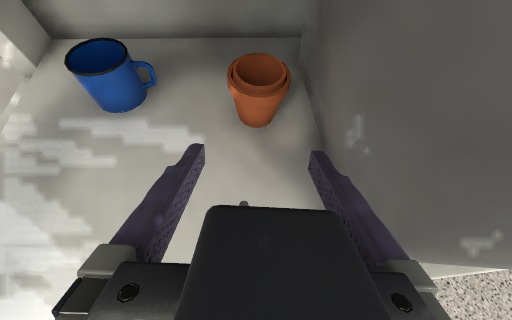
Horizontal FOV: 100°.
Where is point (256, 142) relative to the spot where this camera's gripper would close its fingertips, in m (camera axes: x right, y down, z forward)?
(0.000, -0.025, 0.170)

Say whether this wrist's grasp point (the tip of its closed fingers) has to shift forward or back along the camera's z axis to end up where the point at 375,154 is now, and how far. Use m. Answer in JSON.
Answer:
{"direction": "forward", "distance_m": 0.025}

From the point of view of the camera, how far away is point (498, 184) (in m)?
0.10

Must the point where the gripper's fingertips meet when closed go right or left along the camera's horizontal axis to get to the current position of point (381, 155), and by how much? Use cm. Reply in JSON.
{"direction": "right", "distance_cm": 10.6}

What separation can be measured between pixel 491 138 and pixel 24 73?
2.064 feet

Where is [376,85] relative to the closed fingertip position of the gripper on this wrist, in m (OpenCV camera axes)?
(0.099, -0.060, 0.012)

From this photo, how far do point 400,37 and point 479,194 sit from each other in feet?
0.36

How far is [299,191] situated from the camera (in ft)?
1.00

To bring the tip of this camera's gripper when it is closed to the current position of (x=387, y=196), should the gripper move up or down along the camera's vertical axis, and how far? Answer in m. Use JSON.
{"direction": "down", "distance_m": 0.033}

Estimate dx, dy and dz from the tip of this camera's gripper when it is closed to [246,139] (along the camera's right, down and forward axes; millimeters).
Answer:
(-16, -30, 172)

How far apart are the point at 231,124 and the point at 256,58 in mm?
106

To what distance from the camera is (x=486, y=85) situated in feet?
0.32

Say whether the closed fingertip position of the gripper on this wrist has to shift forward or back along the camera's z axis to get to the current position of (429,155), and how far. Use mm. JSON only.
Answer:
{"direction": "back", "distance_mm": 34}

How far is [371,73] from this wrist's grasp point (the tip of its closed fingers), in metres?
0.12

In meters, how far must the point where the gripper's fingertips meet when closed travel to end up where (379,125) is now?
0.11

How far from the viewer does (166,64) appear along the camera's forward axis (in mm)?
413

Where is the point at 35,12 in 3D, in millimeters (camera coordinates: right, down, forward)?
(-413, -276, 406)

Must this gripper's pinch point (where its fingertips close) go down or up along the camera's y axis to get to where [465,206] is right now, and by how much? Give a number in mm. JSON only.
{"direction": "down", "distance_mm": 27}

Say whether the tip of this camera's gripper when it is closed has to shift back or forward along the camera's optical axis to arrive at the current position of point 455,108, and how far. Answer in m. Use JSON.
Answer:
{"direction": "back", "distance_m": 0.054}

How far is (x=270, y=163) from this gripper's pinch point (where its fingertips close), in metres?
0.15
